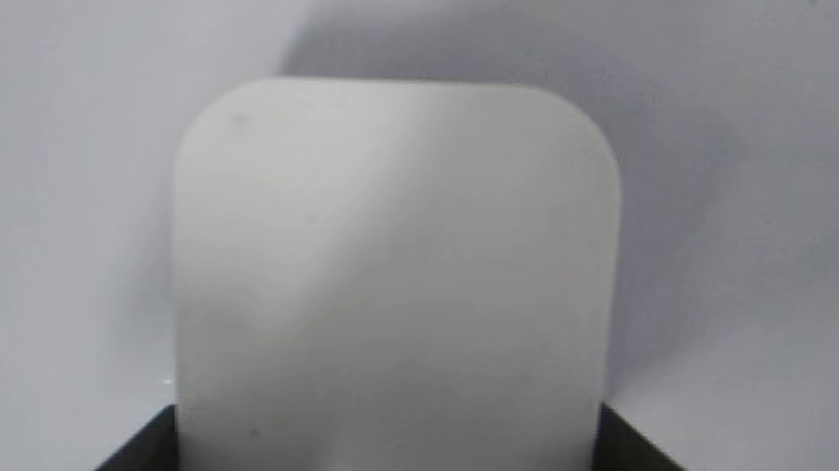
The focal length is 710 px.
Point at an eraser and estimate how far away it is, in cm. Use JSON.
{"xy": [392, 340], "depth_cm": 9.8}
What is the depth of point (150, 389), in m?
0.159
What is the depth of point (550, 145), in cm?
9.5
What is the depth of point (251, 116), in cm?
9.6
